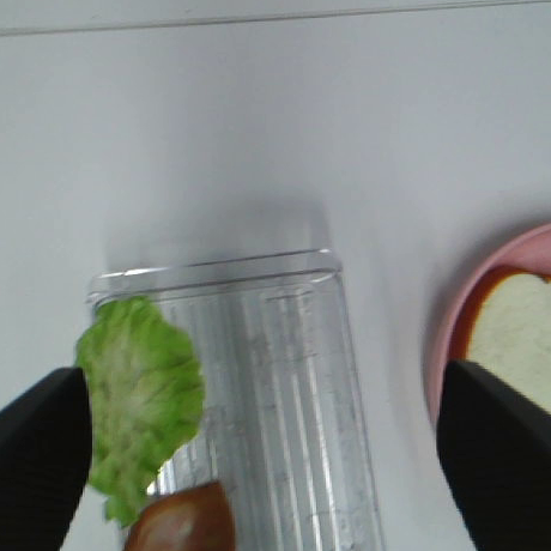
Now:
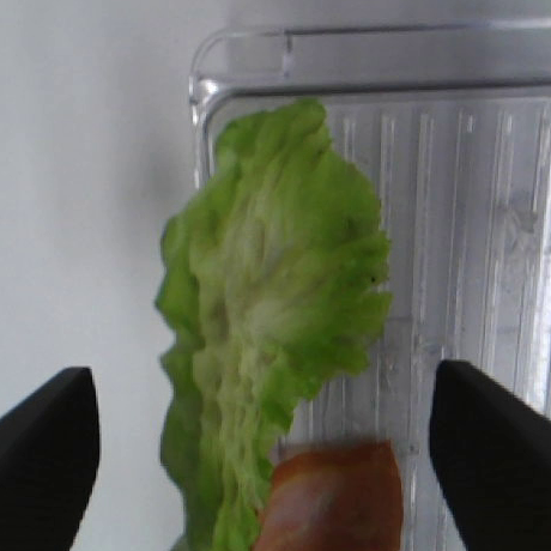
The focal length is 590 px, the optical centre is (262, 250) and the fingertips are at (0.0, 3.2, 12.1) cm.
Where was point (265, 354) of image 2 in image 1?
[138, 427]
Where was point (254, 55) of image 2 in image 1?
[114, 282]
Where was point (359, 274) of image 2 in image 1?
[186, 383]
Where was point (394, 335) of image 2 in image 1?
[211, 417]
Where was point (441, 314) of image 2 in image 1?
[234, 402]
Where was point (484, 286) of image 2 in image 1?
[252, 384]
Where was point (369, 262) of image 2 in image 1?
[190, 376]
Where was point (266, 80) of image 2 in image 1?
[121, 291]
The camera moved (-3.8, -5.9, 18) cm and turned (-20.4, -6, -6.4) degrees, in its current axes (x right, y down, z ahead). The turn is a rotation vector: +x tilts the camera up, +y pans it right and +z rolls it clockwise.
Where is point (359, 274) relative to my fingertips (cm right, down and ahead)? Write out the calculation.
Same point in image 1: (186, 383)
Lens distortion: small
Without the rotation = (186, 383) rotated by (20.4, 6, 6.4) degrees = (247, 165)
Shift in x = 247 - 359 = -112 px
Pixels from centre = 247 - 262 = -15 px
Depth = (focal length · move right - pixels from centre · move ahead) / shift = (590 · (-3.8) - (-15) · 18) / (-112) = (-2242 - (-270)) / (-112) = -1972 / (-112) = 17.6 cm
Right of the camera = (x - centre x) · depth / focal length = (359 - 262) · 17.6 / 590 = 2.9 cm
Down from the camera = (y - centre y) · depth / focal length = (274 - 250) · 17.6 / 590 = 0.7 cm
Offset = (right, down, depth) - fingertips = (2.9, 0.7, 17.6) - (0.0, 3.2, 12.1) = (2.9, -2.5, 5.5) cm
Between the fingers? no
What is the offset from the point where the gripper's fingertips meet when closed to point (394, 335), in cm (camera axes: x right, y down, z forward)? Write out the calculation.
Same point in image 1: (211, 417)
Lens distortion: small
Without the rotation = (211, 417) rotated by (20.4, 6, 6.4) degrees = (268, 200)
Shift in y = 200 - 335 = -135 px
Pixels from centre = 200 - 250 = -50 px
Depth = (focal length · move down - pixels from centre · move ahead) / shift = (590 · (-5.9) - (-50) · 18) / (-135) = (-3481 - (-900)) / (-135) = -2581 / (-135) = 19.1 cm
Right of the camera = (x - centre x) · depth / focal length = (394 - 262) · 19.1 / 590 = 4.3 cm
Down from the camera = (y - centre y) · depth / focal length = (335 - 250) · 19.1 / 590 = 2.8 cm
Offset = (right, down, depth) - fingertips = (4.3, 2.8, 19.1) - (0.0, 3.2, 12.1) = (4.3, -0.4, 7.0) cm
Between the fingers? no
